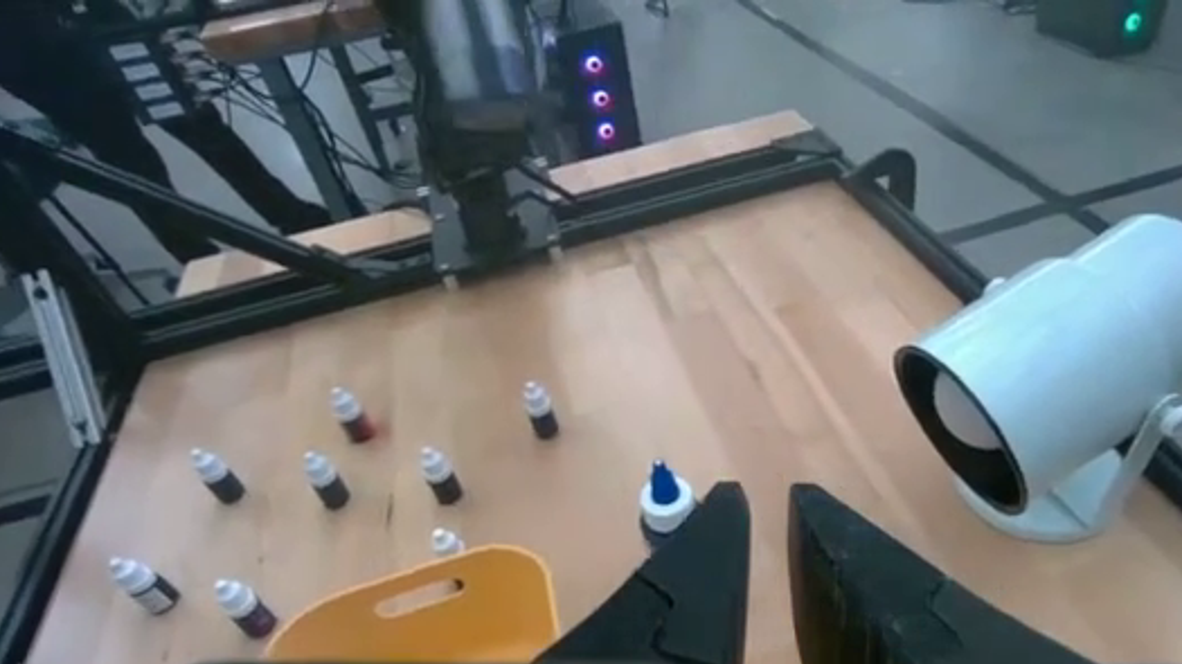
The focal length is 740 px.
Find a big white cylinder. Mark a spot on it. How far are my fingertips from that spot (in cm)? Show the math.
Where the fingertips would meet: at (773, 527), depth ≈ 10.9 cm
Big white cylinder: at (1036, 374), depth ≈ 35.2 cm
Forward = object depth − fingertip depth = 35.2 − 10.9 = 24.3 cm
Right of the fingertips ≈ 15.1 cm
Down from the fingertips ≈ -3.2 cm
Total distance = √(forward² + right² + down²) = √(24.3² + 15.1² + (-3.2)²) = 28.8 cm
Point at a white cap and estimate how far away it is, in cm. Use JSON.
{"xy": [237, 597], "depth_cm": 43.9}
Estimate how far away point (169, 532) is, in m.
0.531
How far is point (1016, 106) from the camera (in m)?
2.880
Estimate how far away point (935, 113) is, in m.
2.932
